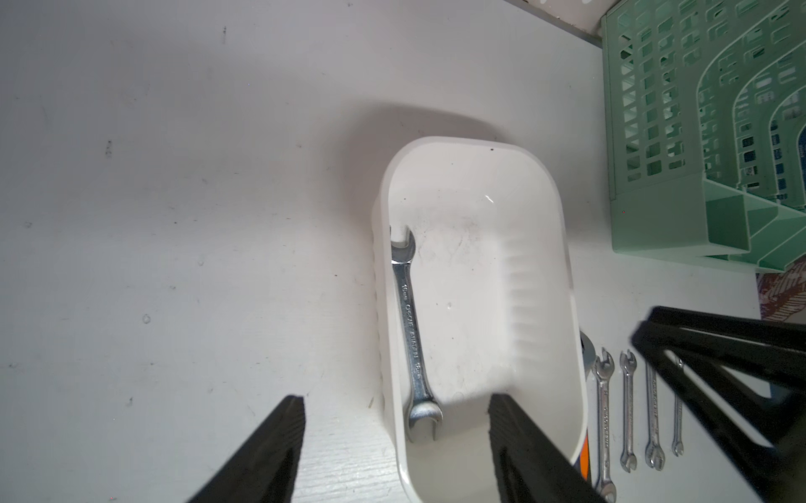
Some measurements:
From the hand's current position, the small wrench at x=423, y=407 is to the right.
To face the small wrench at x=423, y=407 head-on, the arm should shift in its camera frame down.
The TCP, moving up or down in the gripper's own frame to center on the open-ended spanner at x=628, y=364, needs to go 0.188 m down.
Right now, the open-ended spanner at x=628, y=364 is 0.384 m from the gripper tips.
